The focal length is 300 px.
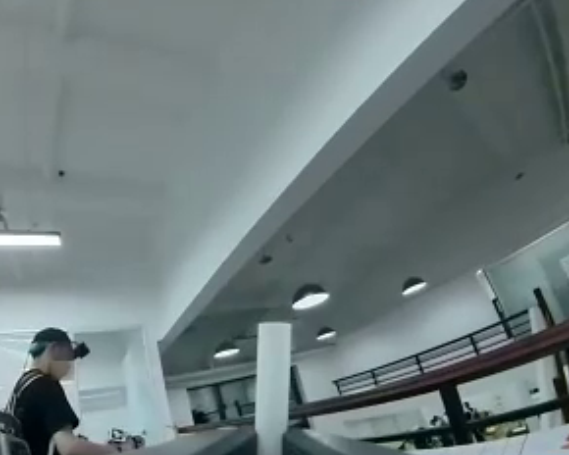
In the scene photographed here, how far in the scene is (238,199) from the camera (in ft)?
6.61

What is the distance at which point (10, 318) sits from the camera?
235.3 cm

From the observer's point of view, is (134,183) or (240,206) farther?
(134,183)

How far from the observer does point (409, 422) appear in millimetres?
4418

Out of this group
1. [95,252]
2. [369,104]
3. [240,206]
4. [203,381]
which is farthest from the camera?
[203,381]

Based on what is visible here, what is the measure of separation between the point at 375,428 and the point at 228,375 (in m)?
2.98

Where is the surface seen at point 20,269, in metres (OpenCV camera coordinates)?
(-3.163, 0.372, 2.795)

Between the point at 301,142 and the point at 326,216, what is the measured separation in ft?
7.65

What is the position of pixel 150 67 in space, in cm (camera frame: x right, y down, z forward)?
(-107.9, -136.0, 225.2)

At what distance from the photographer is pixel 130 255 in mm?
3519

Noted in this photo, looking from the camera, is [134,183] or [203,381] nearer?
[134,183]

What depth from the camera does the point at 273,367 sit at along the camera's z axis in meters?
0.10

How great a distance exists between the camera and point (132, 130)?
2550mm

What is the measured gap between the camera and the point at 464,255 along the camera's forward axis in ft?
16.68

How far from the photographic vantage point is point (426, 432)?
906 mm

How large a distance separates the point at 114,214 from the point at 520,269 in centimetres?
607.1

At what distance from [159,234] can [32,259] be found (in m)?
1.61

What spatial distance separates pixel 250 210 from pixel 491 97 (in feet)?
9.42

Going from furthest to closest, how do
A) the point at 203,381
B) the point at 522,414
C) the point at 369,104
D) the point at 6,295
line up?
1. the point at 203,381
2. the point at 6,295
3. the point at 369,104
4. the point at 522,414

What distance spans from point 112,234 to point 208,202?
173.7 centimetres

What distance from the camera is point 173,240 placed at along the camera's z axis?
118.25 inches

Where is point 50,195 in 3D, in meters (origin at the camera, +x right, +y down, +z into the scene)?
(-2.431, -0.434, 2.633)
